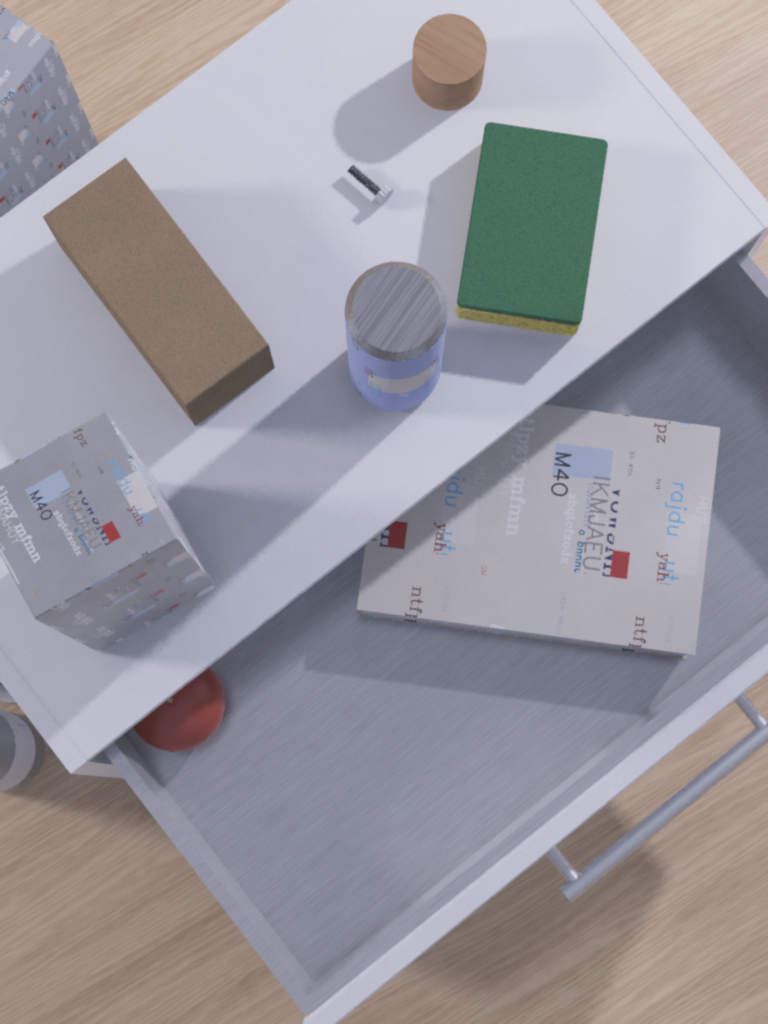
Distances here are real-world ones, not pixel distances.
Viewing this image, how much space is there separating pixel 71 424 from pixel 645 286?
34.4 centimetres

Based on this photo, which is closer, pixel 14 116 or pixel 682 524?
pixel 682 524

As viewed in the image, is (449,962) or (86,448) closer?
(86,448)

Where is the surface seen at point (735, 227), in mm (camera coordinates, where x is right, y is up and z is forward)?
(207, 167, 1123)

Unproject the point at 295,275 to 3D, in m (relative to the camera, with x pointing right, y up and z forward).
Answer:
(-0.052, 0.139, 1.118)

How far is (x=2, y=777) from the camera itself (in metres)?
1.325

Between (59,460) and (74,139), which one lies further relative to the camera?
(74,139)

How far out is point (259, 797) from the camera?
1189 mm

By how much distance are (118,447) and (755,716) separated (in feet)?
1.481

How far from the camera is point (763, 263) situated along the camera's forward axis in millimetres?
1502

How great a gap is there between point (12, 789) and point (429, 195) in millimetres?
578

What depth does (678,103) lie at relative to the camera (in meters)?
1.134

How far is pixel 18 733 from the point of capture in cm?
135.1

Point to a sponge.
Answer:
(531,229)

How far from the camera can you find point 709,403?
1.226 m

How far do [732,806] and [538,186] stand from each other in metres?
0.562

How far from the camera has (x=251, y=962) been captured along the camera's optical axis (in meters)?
1.421

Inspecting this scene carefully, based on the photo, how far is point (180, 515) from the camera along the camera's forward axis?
1097 mm
